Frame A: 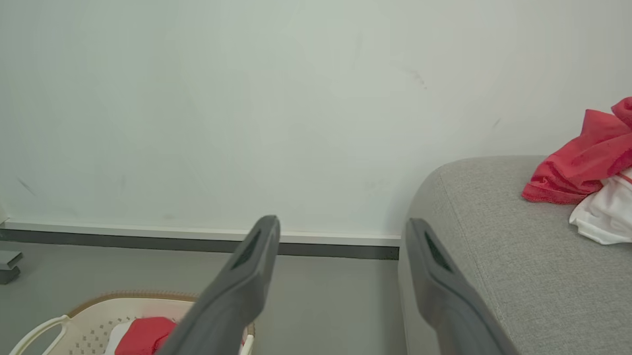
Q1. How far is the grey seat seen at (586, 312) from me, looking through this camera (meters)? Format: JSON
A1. {"answer_m": 0.214}

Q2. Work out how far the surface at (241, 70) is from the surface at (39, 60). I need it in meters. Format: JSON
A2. {"answer_m": 0.397}

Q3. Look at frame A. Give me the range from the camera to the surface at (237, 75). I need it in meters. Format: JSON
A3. {"answer_m": 0.621}

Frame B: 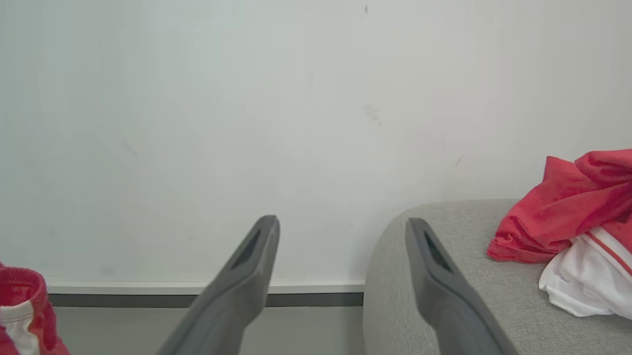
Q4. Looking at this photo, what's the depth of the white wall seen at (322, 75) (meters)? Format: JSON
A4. {"answer_m": 0.527}

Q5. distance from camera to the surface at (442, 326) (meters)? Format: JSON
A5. {"answer_m": 0.071}

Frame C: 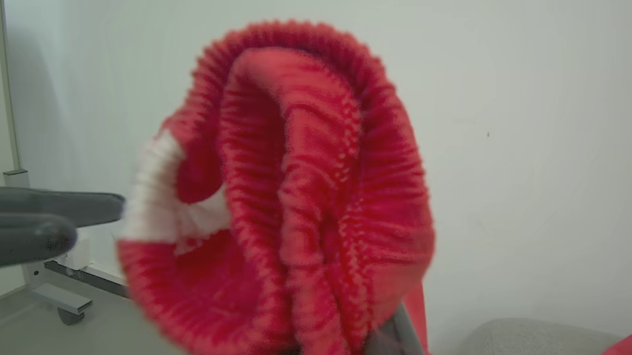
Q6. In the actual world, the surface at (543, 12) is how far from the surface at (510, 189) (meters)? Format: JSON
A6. {"answer_m": 0.283}

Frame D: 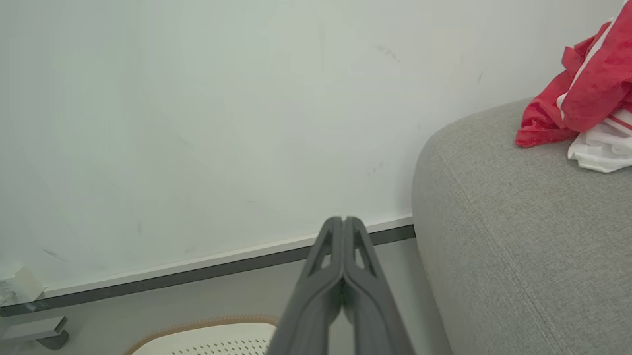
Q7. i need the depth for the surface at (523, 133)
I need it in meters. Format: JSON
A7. {"answer_m": 0.333}

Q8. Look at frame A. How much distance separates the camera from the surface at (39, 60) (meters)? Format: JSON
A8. {"answer_m": 0.664}

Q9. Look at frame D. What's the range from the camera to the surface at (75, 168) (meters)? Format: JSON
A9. {"answer_m": 0.717}

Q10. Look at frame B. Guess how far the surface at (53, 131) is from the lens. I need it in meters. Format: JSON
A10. {"answer_m": 0.587}

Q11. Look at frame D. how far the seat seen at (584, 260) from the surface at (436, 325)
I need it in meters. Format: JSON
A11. {"answer_m": 0.398}

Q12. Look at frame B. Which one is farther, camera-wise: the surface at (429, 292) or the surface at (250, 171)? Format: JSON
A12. {"answer": "surface at (250, 171)"}

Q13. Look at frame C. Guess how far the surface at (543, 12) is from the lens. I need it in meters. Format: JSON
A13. {"answer_m": 0.481}

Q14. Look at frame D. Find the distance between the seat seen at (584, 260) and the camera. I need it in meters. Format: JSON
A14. {"answer_m": 0.210}

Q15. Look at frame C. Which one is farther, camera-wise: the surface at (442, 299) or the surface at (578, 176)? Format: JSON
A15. {"answer": "surface at (442, 299)"}

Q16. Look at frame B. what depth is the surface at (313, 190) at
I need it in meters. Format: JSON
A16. {"answer_m": 0.607}

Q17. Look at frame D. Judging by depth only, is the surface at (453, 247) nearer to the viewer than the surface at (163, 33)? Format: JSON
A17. {"answer": true}

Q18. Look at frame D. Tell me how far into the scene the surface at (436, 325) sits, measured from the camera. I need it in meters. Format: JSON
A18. {"answer_m": 0.548}

